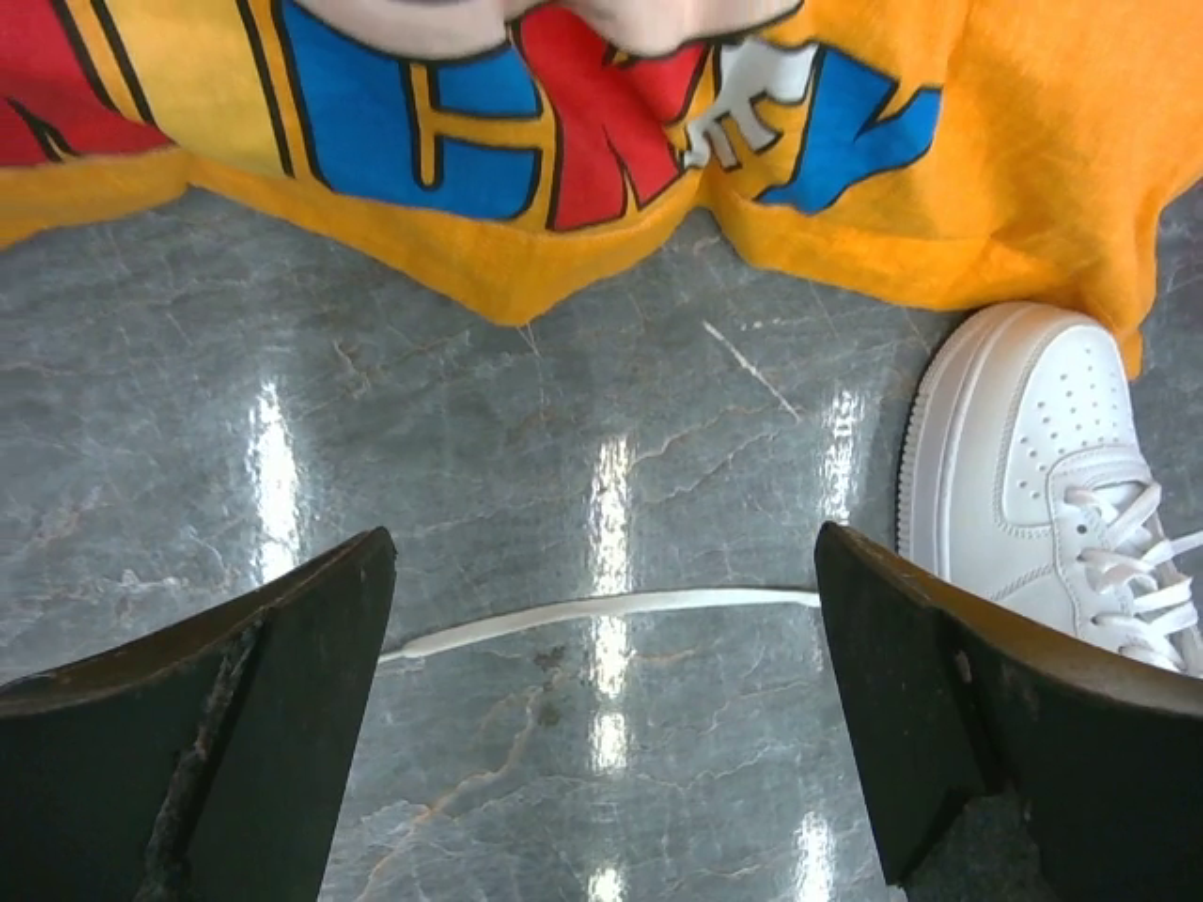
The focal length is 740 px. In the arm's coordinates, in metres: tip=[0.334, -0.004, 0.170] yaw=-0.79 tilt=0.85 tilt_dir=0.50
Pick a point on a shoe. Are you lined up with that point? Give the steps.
Shoe: pixel (1029, 493)
Spot straight below the gripper: (490, 471)
Gap right in the image ~ 0.228 m
Gap up in the image ~ -0.014 m
Image right, in the arm's axes = (cos(yaw), sin(yaw)) = (cos(-0.79), sin(-0.79)) = (0.704, -0.710)
Image up, in the arm's axes = (-sin(yaw), cos(yaw)) = (0.710, 0.704)
Move = gap right * image right + gap up * image up = 0.228 * (0.704, -0.710) + (-0.014) * (0.710, 0.704) = (0.151, -0.172) m
New position = tip + move = (0.334, -0.004) + (0.151, -0.172) = (0.485, -0.176) m
Distance to move = sqrt(0.151**2 + (-0.172)**2) = 0.229 m
Lined up (within 0.02 m)? 0.229 >= 0.02, so no
